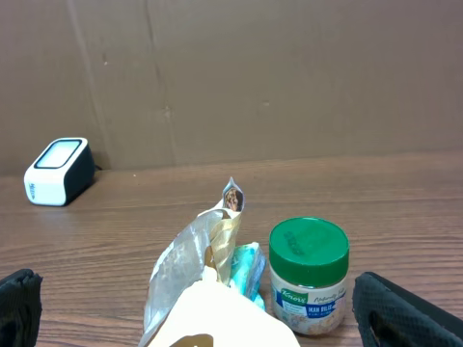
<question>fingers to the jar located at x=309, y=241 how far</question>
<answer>approx. 19.2 centimeters</answer>
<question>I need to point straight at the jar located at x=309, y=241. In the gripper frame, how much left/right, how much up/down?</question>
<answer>right 8.7 centimeters, down 9.1 centimeters</answer>
